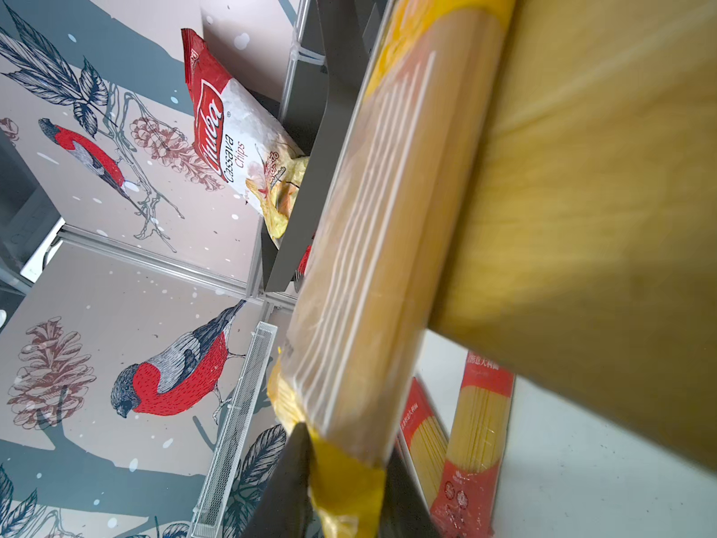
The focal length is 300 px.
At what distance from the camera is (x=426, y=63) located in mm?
70

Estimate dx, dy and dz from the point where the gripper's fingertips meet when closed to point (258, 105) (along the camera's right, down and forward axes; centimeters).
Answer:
(-11.0, -22.7, 24.7)

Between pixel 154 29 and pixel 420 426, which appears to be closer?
pixel 154 29

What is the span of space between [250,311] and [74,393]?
450 mm

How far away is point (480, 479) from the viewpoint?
421mm

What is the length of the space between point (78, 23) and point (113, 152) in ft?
0.756

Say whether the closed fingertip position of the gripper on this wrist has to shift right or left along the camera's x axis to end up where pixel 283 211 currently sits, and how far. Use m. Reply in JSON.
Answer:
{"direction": "left", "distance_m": 0.087}

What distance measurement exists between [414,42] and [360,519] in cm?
10.8

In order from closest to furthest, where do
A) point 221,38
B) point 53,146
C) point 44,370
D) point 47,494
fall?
1. point 221,38
2. point 53,146
3. point 47,494
4. point 44,370

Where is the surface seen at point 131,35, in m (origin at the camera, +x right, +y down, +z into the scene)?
(-0.290, -0.279, 0.363)

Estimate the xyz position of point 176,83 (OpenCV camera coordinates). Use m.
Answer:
(-0.259, -0.247, 0.409)

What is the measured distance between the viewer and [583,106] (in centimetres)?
5.1

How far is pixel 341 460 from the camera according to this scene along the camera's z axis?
7.2 cm

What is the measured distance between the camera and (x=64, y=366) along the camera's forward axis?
27.71 inches

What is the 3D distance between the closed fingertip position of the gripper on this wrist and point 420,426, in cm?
55.3

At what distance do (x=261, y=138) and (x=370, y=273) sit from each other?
317 mm

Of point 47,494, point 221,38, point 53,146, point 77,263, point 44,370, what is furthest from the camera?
point 77,263

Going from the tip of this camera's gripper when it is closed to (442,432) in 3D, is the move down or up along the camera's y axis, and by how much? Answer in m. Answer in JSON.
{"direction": "down", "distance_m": 0.224}

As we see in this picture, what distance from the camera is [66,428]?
669 mm

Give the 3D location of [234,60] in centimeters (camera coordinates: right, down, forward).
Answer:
(-15.9, -24.8, 37.1)

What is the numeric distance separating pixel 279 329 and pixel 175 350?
11.45 inches

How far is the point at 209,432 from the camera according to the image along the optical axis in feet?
2.545

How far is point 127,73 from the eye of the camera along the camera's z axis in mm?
408

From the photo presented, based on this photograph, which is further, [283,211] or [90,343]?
[90,343]

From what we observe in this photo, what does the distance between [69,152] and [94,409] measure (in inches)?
21.97

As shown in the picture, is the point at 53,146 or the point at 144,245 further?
the point at 144,245

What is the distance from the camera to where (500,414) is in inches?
17.32
